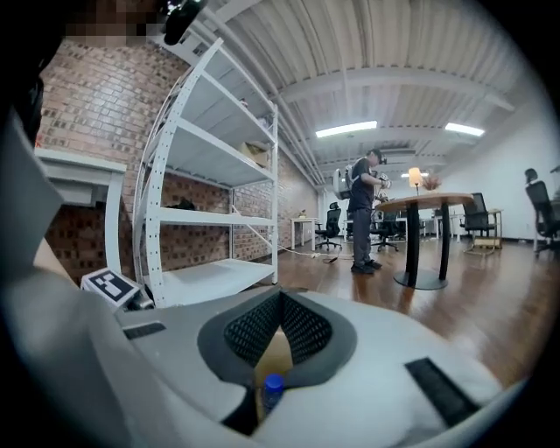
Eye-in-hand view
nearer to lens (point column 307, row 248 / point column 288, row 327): point column 288, row 327
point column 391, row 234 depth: 2.3m
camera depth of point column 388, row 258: 1.8m
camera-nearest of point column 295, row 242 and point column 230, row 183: point column 230, row 183
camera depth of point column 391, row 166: 3.7m
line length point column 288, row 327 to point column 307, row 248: 3.2m
